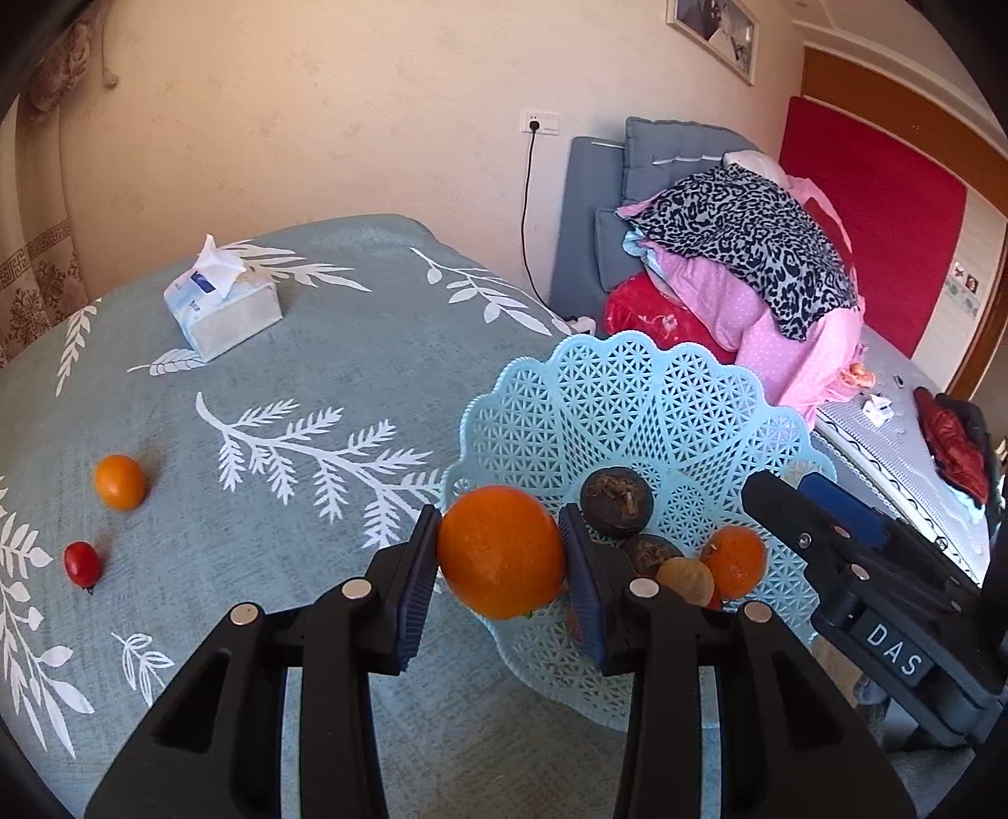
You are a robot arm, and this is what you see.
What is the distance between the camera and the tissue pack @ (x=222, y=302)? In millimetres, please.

258

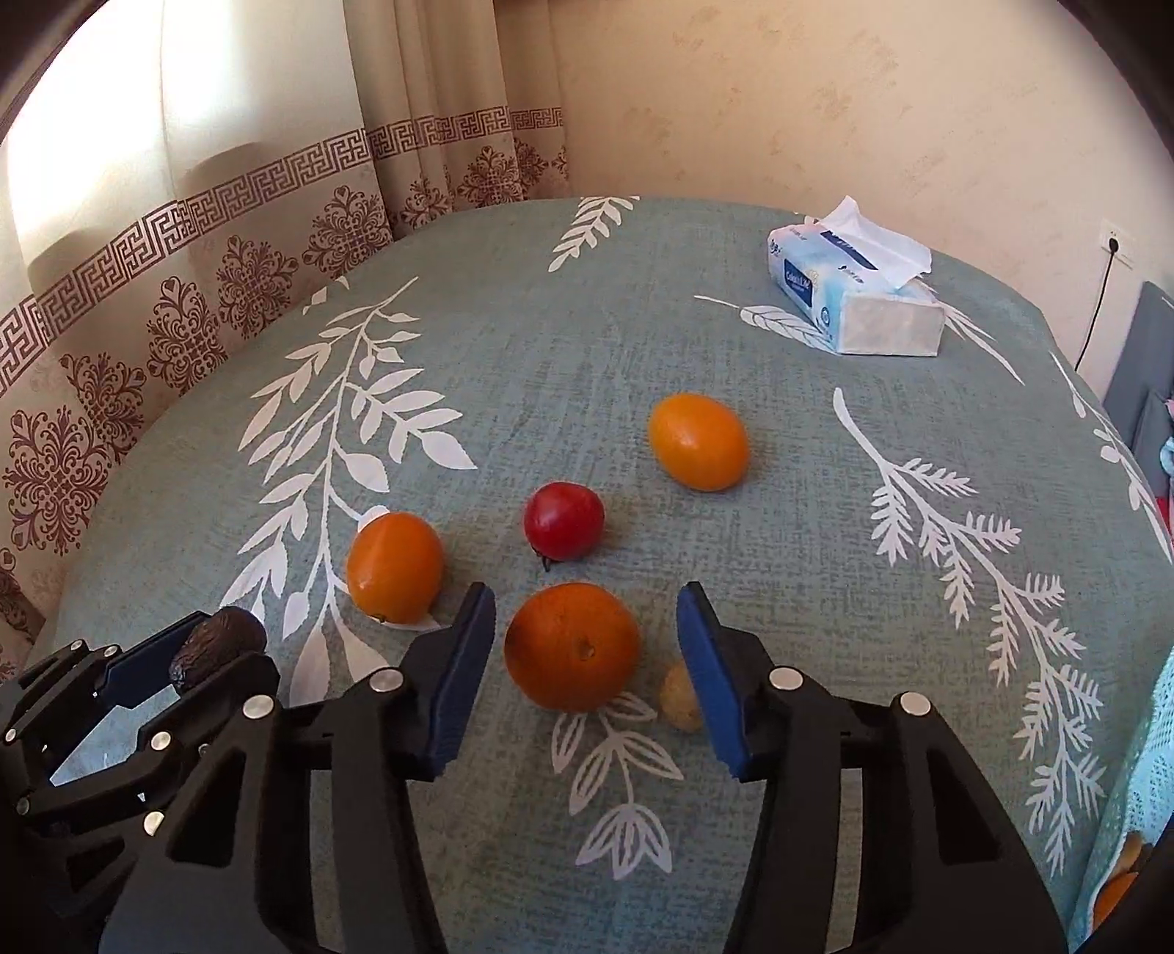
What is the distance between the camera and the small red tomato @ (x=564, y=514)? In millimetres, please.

155

